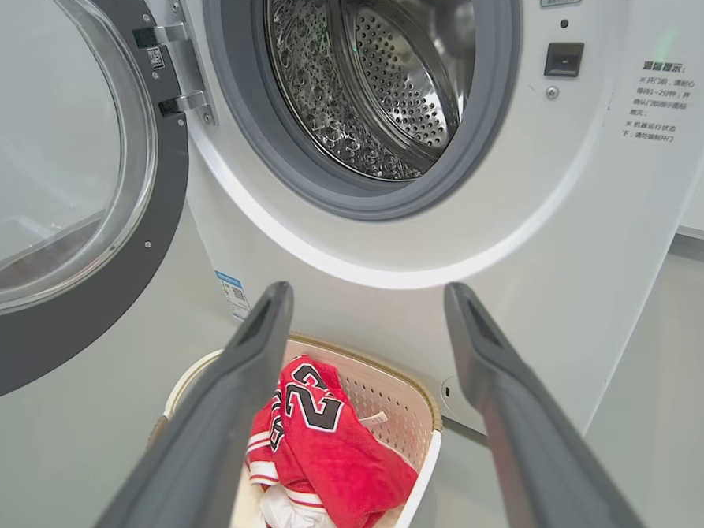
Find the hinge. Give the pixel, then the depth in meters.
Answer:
[188, 64], 0.417 meters

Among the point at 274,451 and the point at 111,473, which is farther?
the point at 111,473

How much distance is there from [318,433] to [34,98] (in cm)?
40.7

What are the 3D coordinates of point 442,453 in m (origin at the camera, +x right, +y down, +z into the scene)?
(0.114, 0.240, 0.493)

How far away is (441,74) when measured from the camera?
65.7 cm

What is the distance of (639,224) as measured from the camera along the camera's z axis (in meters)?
0.253

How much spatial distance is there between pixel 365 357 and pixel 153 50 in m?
0.400

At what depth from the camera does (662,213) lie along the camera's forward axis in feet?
0.795

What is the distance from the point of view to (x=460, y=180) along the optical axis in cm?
32.8

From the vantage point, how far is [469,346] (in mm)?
80

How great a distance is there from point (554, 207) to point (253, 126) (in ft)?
1.059

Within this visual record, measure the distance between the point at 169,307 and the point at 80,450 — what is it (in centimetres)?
29.8

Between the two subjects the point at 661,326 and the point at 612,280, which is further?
the point at 661,326

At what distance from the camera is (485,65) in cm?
26.6

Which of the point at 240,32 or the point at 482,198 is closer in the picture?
the point at 482,198

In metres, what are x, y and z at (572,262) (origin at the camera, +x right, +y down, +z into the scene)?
(0.167, -0.002, 0.293)

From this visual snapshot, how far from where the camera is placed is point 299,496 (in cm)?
39.3

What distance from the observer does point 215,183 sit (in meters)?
0.504
